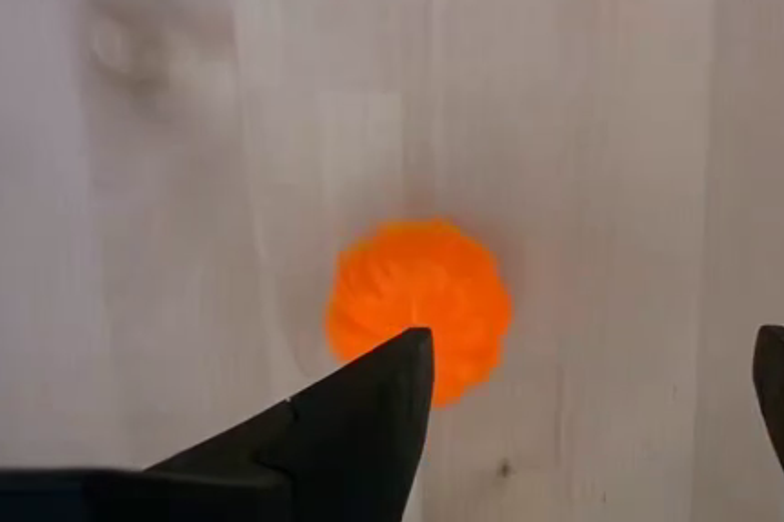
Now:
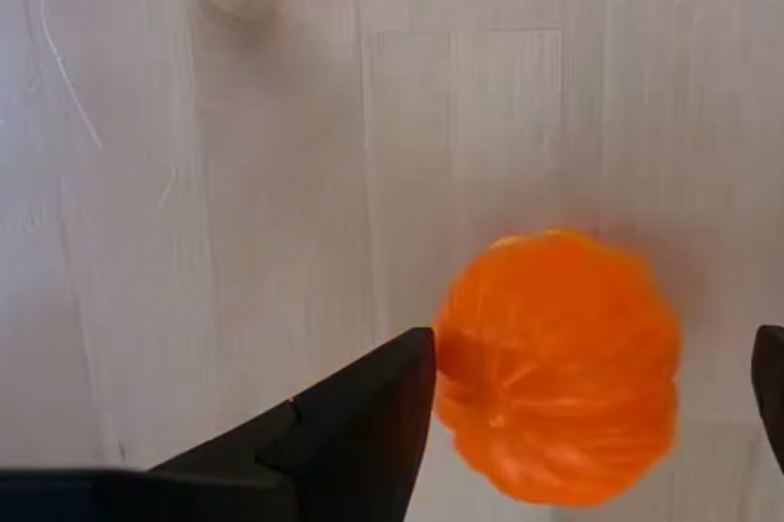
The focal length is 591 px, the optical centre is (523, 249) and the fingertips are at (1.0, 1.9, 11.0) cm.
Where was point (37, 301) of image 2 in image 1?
out of view
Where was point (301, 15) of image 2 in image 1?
[187, 75]
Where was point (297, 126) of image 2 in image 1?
[185, 164]
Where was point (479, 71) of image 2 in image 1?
[340, 123]
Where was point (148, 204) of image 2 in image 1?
[34, 233]
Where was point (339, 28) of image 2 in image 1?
[222, 86]
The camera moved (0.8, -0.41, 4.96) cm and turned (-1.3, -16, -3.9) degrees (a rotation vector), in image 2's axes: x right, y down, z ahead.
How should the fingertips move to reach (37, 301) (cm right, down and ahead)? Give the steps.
Same point in image 1: out of view, so can't triangulate
Estimated depth: about 16.3 cm
Right of the camera: about -13.6 cm
Down from the camera: about 1.4 cm
From the fingertips = (right, down, depth) - fingertips = (-13.6, 1.4, 16.3) - (1.0, 1.9, 11.0) = (-14.6, -0.5, 5.3) cm
Would closing now pinch that exact spot? no
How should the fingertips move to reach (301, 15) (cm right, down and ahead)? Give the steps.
Same point in image 1: (187, 75)
Lens distortion: small
With the camera's turn undone = (187, 75) rotated by (1.3, 16, 3.9) degrees = (390, 64)
Disparity in x = 390 - 301 = 89 px
Pixels from centre = 390 - 523 = -133 px
Depth = (focal length * move right - pixels from centre * move ahead) / disparity = (591 * 0.8 - (-133) * 4.96) / 89 = (472.8 - (-659.68)) / 89 = 1132.48 / 89 = 12.7 cm
Right of the camera = (x - centre x) * depth / focal length = (301 - 523) * 12.7 / 591 = -4.8 cm
Down from the camera = (y - centre y) * depth / focal length = (15 - 249) * 12.7 / 591 = -5.0 cm
From the fingertips = (right, down, depth) - fingertips = (-4.8, -5.0, 12.7) - (1.0, 1.9, 11.0) = (-5.8, -6.9, 1.7) cm
Would closing now pinch that exact spot? no
